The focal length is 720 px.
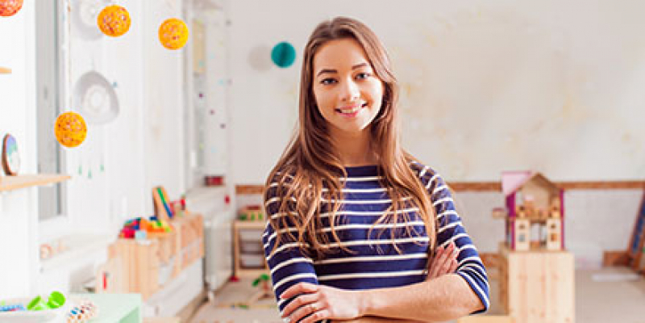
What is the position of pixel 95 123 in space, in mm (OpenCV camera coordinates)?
(-991, -164, 3139)

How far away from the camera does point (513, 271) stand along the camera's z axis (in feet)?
13.7

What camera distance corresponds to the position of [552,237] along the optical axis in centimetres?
422

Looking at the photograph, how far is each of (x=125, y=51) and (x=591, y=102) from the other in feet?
12.7

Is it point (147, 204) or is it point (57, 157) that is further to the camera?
point (147, 204)

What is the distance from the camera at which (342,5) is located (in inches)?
236

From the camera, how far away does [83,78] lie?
307cm

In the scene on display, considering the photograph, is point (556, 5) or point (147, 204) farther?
point (556, 5)

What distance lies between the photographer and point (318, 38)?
138 cm

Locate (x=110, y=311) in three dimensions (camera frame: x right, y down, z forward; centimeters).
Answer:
(-70, 49, 237)

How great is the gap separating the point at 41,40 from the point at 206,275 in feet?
7.86

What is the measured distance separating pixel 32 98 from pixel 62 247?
75 centimetres

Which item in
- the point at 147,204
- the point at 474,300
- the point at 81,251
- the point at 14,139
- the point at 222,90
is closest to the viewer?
the point at 474,300

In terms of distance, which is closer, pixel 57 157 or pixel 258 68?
pixel 57 157

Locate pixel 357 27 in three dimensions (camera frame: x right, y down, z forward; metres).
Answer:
(0.07, -0.26, 1.37)

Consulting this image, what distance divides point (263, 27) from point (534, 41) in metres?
2.24

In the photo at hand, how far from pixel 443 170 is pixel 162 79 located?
261 cm

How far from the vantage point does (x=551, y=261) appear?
4.16 metres

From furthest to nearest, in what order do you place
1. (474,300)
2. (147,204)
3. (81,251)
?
(147,204)
(81,251)
(474,300)

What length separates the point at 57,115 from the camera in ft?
10.6

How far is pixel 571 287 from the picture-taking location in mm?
4113

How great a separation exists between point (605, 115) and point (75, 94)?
4394mm

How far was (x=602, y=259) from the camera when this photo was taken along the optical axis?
19.5 ft
